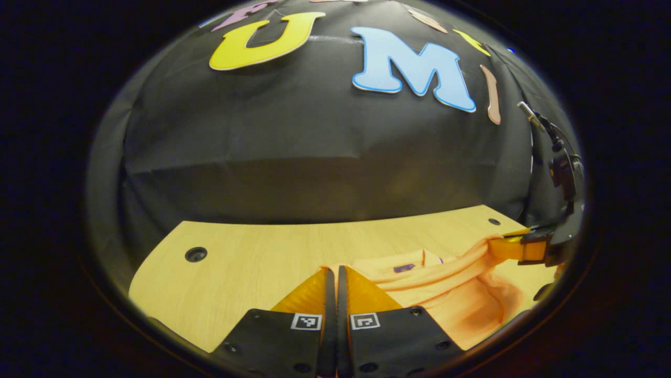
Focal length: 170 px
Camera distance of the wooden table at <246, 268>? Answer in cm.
Roughly 23.5 centimeters.
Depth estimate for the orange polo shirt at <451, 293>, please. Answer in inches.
Roughly 6.6 inches.
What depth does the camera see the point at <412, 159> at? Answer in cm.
Roughly 40.7 centimeters.
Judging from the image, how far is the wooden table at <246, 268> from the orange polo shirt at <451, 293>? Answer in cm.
Roughly 34.1 centimeters.
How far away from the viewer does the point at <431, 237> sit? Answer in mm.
Roughly 344 millimeters.
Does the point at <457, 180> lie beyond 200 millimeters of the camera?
Yes.
